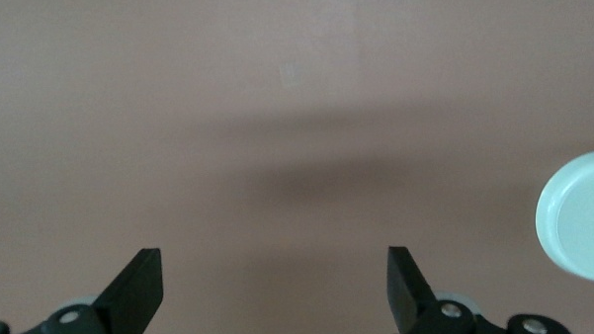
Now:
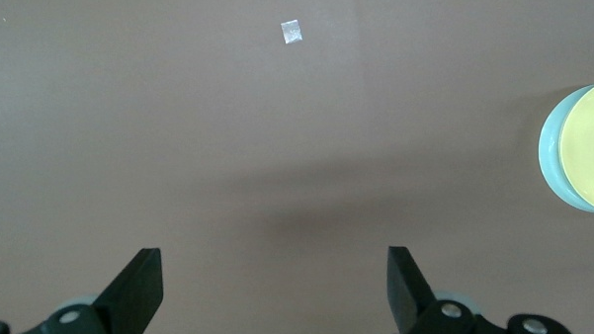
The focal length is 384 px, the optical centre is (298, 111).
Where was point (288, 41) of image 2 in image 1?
[285, 85]
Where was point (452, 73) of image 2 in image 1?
[454, 130]
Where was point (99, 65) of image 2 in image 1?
[87, 96]
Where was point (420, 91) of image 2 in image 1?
[419, 146]
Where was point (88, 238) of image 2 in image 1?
[73, 267]
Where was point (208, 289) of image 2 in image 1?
[192, 324]
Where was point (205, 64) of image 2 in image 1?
[197, 103]
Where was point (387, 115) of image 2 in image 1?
[384, 168]
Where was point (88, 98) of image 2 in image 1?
[75, 129]
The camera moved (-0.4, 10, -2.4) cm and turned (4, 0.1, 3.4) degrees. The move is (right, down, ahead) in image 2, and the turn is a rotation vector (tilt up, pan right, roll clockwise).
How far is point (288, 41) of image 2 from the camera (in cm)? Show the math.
In image 1: (285, 85)
Lens distortion: small
Without the rotation = (285, 85) rotated by (-4, -0.1, -3.4) degrees = (284, 113)
Parallax in y = 113 − 41 = 72 px
Pixels from centre = 113 − 111 = 2 px
Depth = (focal length × move down − pixels from centre × move ahead) / parallax = (384 × 10 − 2 × (-2.4)) / 72 = (3840 − (-4.8)) / 72 = 3844.8 / 72 = 53.4 cm
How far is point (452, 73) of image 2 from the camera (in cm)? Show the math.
In image 1: (454, 130)
Lens distortion: small
Without the rotation = (454, 130) rotated by (-4, -0.1, -3.4) degrees = (456, 148)
Parallax in y = 148 − 73 = 75 px
Pixels from centre = 148 − 111 = 37 px
Depth = (focal length × move down − pixels from centre × move ahead) / parallax = (384 × 10 − 37 × (-2.4)) / 75 = (3840 − (-88.8)) / 75 = 3928.8 / 75 = 52.4 cm
